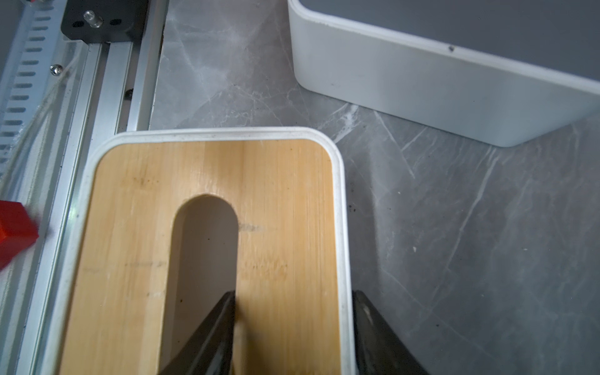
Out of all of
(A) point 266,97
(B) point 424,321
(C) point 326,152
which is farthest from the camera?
(A) point 266,97

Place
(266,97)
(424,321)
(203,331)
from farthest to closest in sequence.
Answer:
(266,97), (424,321), (203,331)

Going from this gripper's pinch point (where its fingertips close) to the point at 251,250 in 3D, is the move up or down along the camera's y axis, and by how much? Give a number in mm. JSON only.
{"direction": "up", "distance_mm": 25}

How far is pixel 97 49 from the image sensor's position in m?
0.194

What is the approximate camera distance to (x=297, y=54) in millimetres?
146

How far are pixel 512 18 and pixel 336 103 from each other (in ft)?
0.330

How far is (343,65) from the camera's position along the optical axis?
13.8cm

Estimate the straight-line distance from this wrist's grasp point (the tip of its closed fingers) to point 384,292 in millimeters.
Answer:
75

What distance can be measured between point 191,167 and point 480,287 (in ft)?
0.611

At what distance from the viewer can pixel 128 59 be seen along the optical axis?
0.625 feet

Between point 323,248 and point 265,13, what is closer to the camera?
point 323,248

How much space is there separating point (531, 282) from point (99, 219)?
0.245 m

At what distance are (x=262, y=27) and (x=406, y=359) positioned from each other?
8.87 inches

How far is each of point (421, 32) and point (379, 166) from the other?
0.253 ft

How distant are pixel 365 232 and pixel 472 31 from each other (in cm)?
12.0

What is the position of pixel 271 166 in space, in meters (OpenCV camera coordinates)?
(-0.010, -0.007, 0.095)

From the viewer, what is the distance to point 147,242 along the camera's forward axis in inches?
3.46

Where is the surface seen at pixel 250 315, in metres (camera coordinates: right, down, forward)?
(-0.016, 0.047, 0.080)

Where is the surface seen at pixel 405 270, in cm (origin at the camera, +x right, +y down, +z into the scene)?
(7.5, 5.4, 14.0)

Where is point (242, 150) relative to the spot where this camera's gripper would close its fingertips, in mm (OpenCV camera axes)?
(-25, -65, 3)

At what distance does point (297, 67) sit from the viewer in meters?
0.157

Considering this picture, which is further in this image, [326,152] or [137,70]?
[137,70]

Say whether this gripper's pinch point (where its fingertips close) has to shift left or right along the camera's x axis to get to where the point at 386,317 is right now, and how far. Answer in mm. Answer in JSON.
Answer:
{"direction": "right", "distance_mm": 59}

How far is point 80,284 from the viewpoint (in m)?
0.084

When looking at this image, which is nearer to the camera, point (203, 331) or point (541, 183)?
point (203, 331)

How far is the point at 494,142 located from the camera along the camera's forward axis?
0.493ft

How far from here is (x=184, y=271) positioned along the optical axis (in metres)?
0.091
